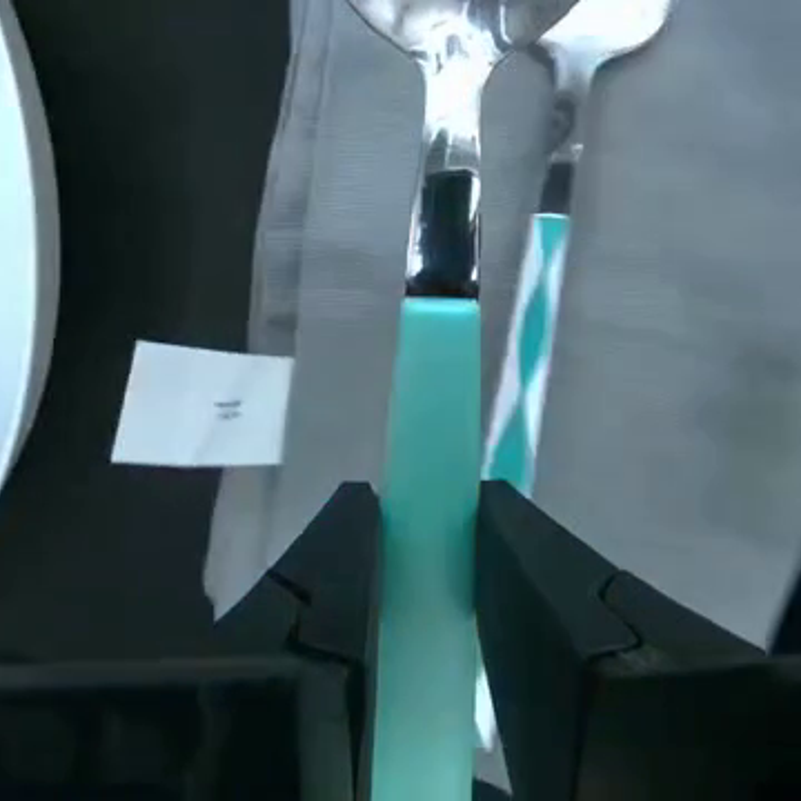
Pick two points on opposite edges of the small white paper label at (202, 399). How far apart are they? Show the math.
True size ≈ 3.0 cm
Edge pixels: (196, 466), (208, 351)
Size in the image = √((208 − 196)² + (466 − 351)²) = 116 px
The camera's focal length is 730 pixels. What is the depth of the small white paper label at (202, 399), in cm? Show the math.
Distance = focal length × true size / size in the image = 730 × 3.0 / 116 = 18.9 cm
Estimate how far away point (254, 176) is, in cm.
16.5
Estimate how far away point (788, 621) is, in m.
0.16
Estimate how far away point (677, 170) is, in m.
0.14
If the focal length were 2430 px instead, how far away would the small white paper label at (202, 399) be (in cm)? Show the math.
Distance = focal length × true size / size in the image = 2430 × 3.0 / 116 = 62.8 cm
